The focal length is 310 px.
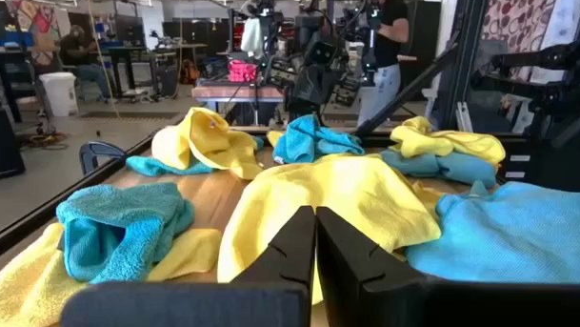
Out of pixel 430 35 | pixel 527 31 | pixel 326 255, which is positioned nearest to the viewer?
pixel 326 255

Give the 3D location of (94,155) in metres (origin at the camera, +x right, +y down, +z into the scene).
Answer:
(-0.401, -0.016, 0.627)

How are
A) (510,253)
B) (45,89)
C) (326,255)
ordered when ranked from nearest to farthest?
(326,255) < (510,253) < (45,89)

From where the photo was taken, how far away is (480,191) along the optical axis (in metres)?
0.477

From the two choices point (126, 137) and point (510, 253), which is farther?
point (126, 137)

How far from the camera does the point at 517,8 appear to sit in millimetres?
2490

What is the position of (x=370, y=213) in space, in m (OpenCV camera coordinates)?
(0.084, 0.052, 0.320)

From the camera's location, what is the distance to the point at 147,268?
29.2cm

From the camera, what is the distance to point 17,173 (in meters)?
2.743

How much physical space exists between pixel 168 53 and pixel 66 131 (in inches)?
76.57

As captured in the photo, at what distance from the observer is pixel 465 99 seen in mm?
707

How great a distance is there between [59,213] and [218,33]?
517.2 centimetres

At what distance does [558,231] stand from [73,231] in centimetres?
49.1

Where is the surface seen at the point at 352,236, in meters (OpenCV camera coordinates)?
(0.016, 0.019, 0.079)

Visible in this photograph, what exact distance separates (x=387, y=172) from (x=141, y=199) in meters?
0.310

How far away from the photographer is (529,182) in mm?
763

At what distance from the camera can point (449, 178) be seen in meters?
0.569

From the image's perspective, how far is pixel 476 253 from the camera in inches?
12.31

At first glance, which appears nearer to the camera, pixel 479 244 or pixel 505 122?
pixel 479 244

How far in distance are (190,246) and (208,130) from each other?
12.85 inches

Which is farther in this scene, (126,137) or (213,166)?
(126,137)

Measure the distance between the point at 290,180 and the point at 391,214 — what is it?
0.120 metres

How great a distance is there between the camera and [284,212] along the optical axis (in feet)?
1.091
